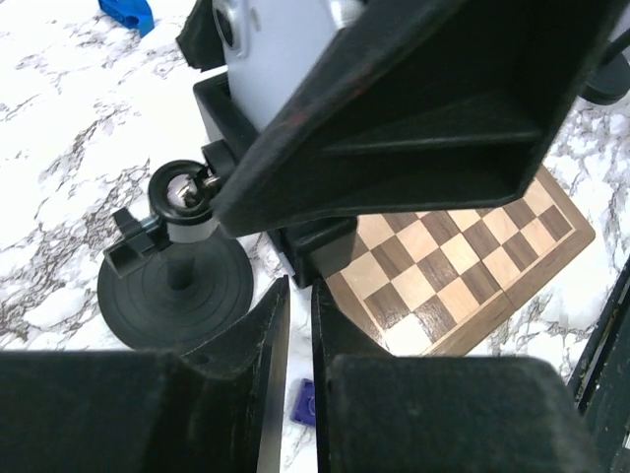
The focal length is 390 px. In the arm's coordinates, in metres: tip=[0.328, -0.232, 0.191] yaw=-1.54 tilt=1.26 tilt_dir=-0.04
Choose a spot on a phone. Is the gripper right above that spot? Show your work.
Phone: at (274, 38)
Where the gripper would land: (301, 289)
Offset right in the image ≈ -0.021 m
Offset up in the image ≈ 0.046 m
Image right, in the arm's axes = (cos(yaw), sin(yaw)) = (cos(-1.54), sin(-1.54)) = (0.031, -1.000)
Image up, in the arm's axes = (-sin(yaw), cos(yaw)) = (1.000, 0.031)
Move = offset right × image right + offset up × image up = -0.021 × (0.031, -1.000) + 0.046 × (1.000, 0.031) = (0.045, 0.022) m
Goal = tip + move = (0.328, -0.232) + (0.045, 0.022) = (0.373, -0.210) m
Distance to move = √(0.045² + 0.022²) = 0.050 m
Lined up (within 0.02 m)? 0.050 ≥ 0.02, so no
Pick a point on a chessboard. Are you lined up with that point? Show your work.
Chessboard: at (431, 280)
Where the gripper would land: (301, 289)
Offset right in the image ≈ 0.141 m
Offset up in the image ≈ 0.054 m
Image right, in the arm's axes = (cos(yaw), sin(yaw)) = (cos(-1.54), sin(-1.54)) = (0.031, -1.000)
Image up, in the arm's axes = (-sin(yaw), cos(yaw)) = (1.000, 0.031)
Move = offset right × image right + offset up × image up = 0.141 × (0.031, -1.000) + 0.054 × (1.000, 0.031) = (0.058, -0.139) m
Goal = tip + move = (0.328, -0.232) + (0.058, -0.139) = (0.386, -0.371) m
Distance to move = √(0.058² + (-0.139)²) = 0.151 m
Lined up (within 0.02 m)? 0.151 ≥ 0.02, so no
